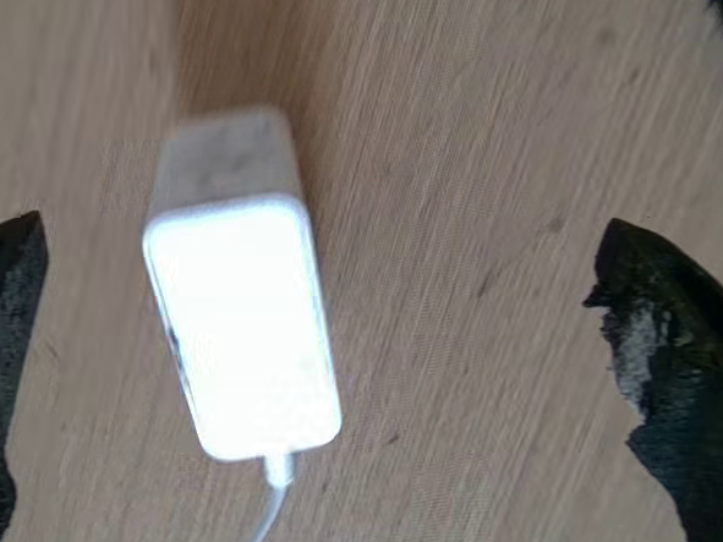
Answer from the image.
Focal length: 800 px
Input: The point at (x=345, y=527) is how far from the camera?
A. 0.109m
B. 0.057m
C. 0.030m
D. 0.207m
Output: D
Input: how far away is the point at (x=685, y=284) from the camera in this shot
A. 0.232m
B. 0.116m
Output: B
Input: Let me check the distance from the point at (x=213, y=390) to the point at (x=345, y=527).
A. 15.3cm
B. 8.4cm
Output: B
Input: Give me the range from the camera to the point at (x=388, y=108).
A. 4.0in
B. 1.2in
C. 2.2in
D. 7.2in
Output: D
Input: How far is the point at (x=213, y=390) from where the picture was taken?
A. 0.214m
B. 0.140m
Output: B
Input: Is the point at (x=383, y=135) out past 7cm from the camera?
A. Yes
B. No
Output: A
